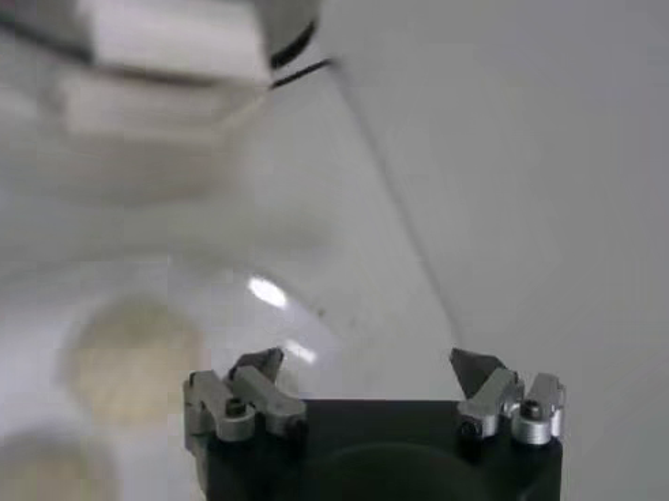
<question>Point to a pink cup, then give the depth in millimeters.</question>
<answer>Not found</answer>
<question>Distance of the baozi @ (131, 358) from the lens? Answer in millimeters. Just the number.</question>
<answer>305</answer>
